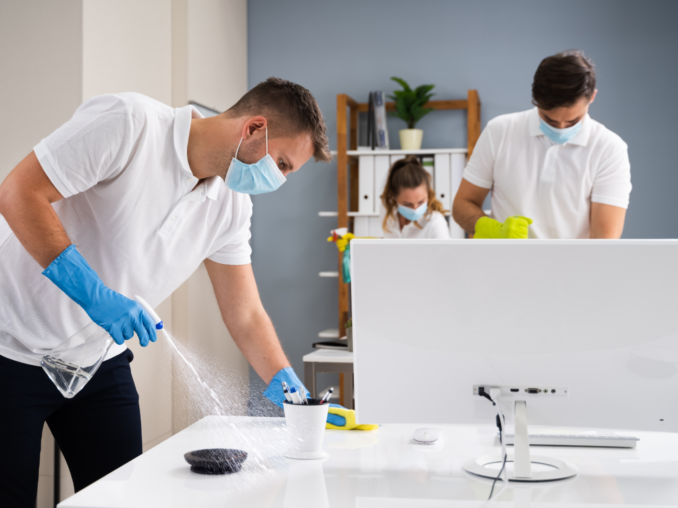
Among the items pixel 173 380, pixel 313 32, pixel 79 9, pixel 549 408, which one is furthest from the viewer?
pixel 313 32

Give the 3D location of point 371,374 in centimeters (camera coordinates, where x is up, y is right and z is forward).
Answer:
(-20, 5, 104)

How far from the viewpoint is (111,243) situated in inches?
53.9

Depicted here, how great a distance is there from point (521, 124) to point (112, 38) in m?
1.75

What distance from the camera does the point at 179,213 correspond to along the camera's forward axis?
140 cm

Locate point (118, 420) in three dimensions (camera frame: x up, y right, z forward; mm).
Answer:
(-373, -493, 1396)

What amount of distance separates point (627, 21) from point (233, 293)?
3112 mm

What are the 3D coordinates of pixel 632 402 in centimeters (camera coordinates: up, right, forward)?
(-24, 47, 99)

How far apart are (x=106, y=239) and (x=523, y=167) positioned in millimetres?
1343

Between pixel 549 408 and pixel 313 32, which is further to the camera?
pixel 313 32

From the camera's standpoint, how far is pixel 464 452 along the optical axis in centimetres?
119

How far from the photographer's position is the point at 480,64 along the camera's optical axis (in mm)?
3713

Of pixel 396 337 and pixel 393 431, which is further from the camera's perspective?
pixel 393 431

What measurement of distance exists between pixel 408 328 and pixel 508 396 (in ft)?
0.64

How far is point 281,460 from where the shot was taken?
3.68 ft

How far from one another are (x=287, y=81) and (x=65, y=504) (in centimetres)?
93

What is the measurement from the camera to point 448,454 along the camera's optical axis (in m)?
1.17

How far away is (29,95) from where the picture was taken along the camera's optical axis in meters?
2.45

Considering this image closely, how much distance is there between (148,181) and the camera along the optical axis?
1.36 metres

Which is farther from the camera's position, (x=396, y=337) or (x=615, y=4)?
(x=615, y=4)

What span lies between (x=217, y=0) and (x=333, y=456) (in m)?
3.11

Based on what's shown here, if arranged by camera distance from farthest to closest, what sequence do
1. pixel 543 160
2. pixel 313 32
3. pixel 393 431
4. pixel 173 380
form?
1. pixel 313 32
2. pixel 173 380
3. pixel 543 160
4. pixel 393 431

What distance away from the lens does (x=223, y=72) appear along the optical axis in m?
3.69
